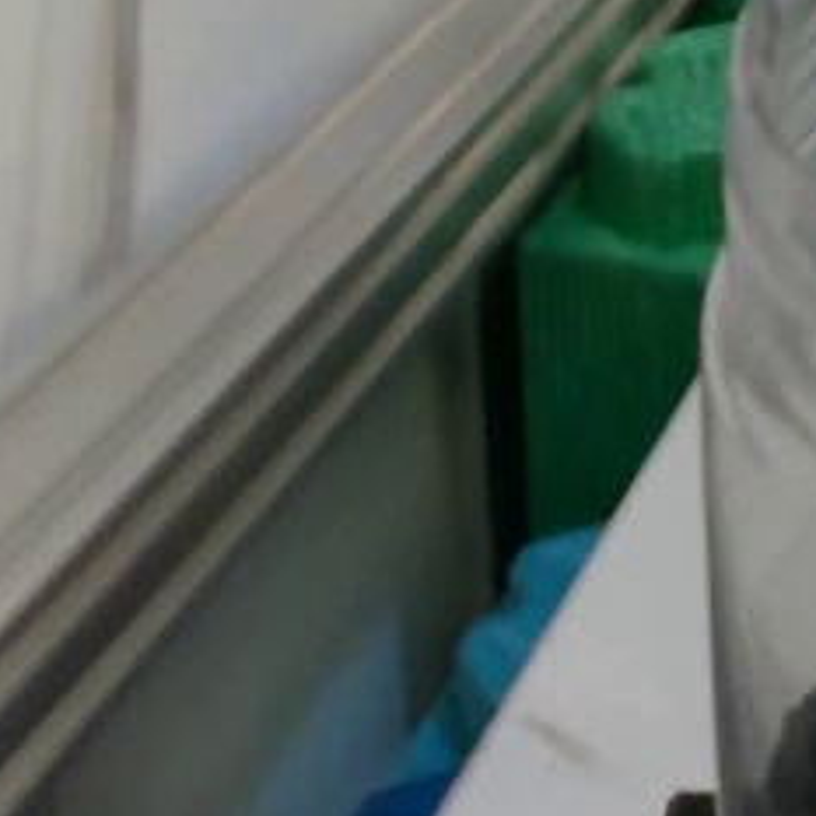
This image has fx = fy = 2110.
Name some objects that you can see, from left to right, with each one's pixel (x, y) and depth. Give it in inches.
- green toy block: [611, 320]; 32.0 in
- green toy block: [653, 148]; 31.1 in

